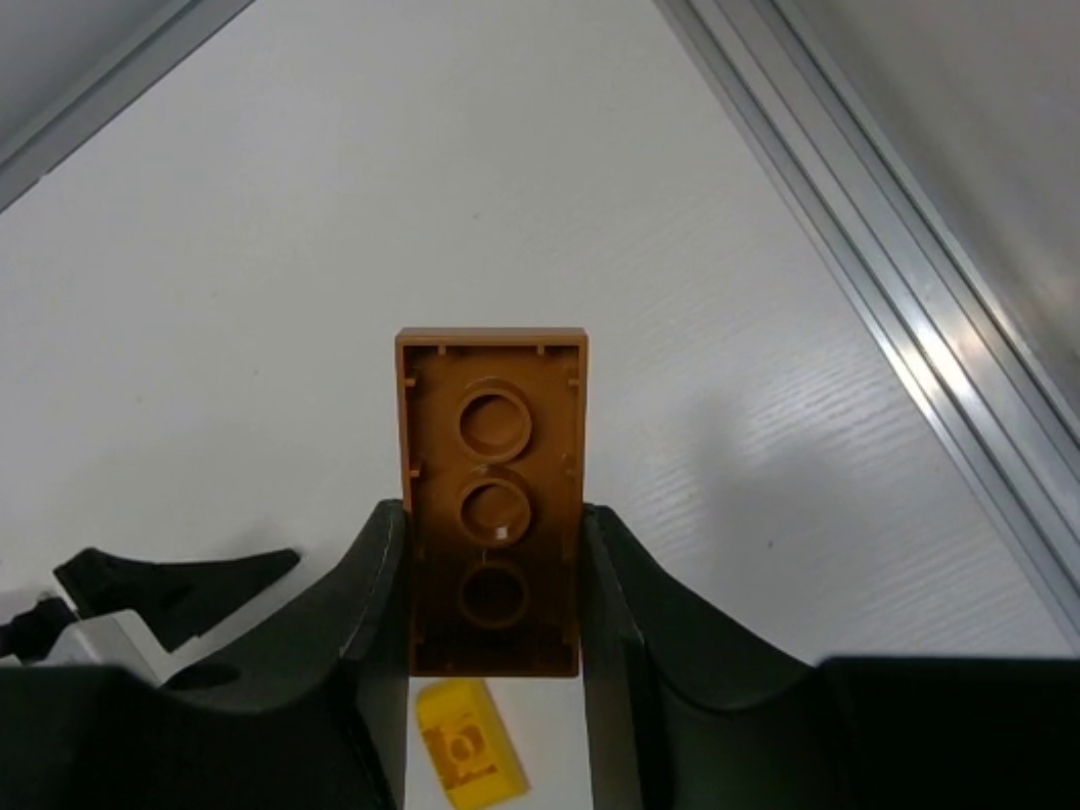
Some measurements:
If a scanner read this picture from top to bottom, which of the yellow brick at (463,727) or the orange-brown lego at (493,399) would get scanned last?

the yellow brick

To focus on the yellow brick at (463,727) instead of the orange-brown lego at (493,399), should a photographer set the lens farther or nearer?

farther

